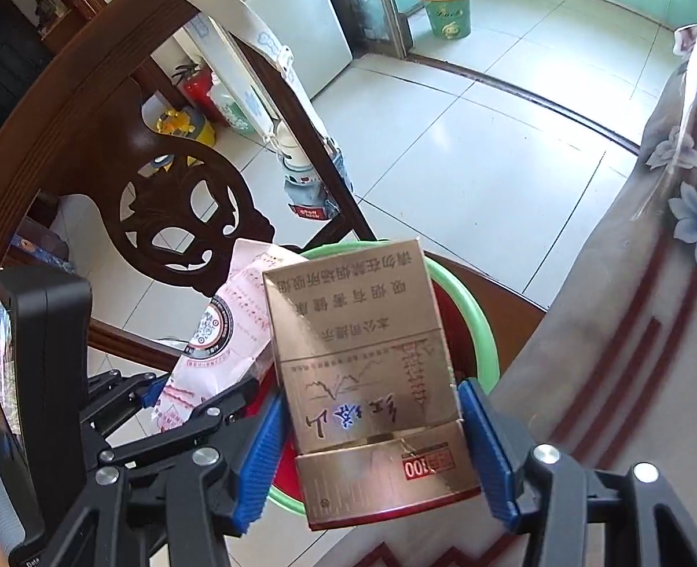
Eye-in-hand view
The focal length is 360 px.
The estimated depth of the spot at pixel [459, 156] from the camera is 1.099m.
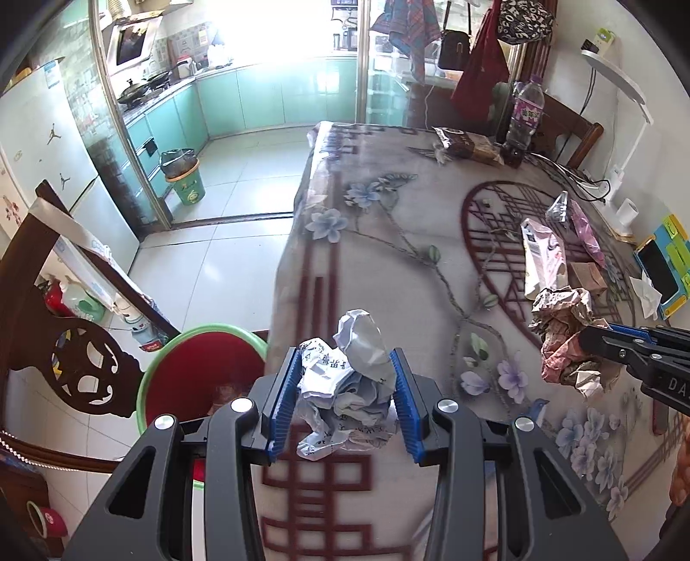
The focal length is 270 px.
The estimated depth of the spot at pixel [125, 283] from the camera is 0.383m.
